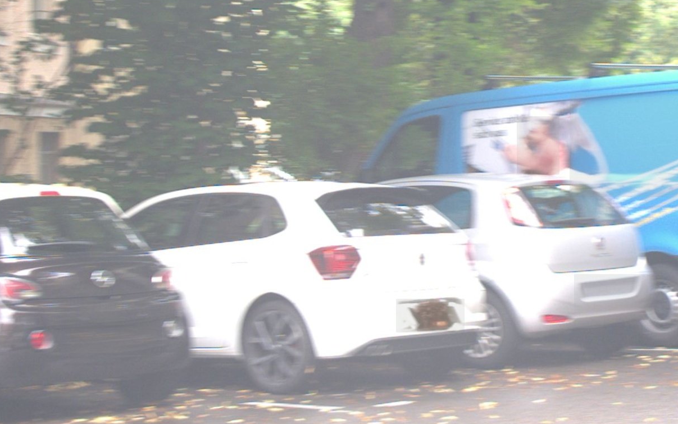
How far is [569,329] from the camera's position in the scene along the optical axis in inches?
554

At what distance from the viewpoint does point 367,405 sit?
40.2 feet

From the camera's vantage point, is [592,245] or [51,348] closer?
[51,348]

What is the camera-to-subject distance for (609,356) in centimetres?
1544

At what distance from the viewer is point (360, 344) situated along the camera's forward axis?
12.6m

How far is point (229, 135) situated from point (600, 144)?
3.52 m

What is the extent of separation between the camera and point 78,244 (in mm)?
11518

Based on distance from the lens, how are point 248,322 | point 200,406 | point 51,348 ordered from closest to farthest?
1. point 51,348
2. point 200,406
3. point 248,322

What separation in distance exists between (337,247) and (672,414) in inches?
98.1

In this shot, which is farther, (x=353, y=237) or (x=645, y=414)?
(x=353, y=237)

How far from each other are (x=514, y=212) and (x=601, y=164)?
2.06 m

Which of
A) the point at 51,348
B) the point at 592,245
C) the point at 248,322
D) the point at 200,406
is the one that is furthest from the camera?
the point at 592,245

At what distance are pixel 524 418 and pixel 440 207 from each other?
2.57 m

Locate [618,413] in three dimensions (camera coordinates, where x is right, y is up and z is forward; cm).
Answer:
(170, -122, 1175)

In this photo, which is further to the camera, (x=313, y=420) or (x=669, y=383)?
(x=669, y=383)

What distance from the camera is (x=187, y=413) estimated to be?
12188 mm

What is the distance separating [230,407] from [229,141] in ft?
17.6

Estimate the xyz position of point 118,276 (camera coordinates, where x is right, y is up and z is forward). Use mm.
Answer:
(-1332, -387, 11665)

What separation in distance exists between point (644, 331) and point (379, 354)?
3.29 metres

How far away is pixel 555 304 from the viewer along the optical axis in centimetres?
1415

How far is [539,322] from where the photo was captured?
558 inches

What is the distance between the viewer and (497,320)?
1370 cm

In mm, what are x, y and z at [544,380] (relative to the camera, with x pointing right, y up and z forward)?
(1472, -1203, 13851)
